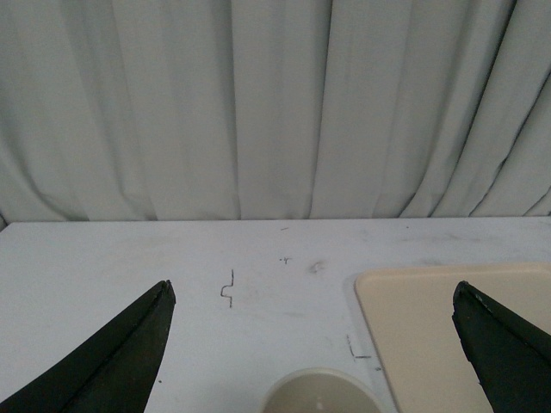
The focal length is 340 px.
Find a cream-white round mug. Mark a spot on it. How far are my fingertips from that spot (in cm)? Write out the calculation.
Where the fingertips would meet: at (305, 283), depth ≈ 10.2 cm
Cream-white round mug: at (341, 391), depth ≈ 29.3 cm
Forward = object depth − fingertip depth = 29.3 − 10.2 = 19.1 cm
Right of the fingertips ≈ 4.8 cm
Down from the fingertips ≈ 13.4 cm
Total distance = √(forward² + right² + down²) = √(19.1² + 4.8² + 13.4²) = 23.8 cm
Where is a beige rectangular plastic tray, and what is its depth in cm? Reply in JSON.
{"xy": [406, 301], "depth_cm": 43.6}
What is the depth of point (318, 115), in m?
0.472
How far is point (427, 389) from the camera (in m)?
0.332
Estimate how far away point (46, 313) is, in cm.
41.6
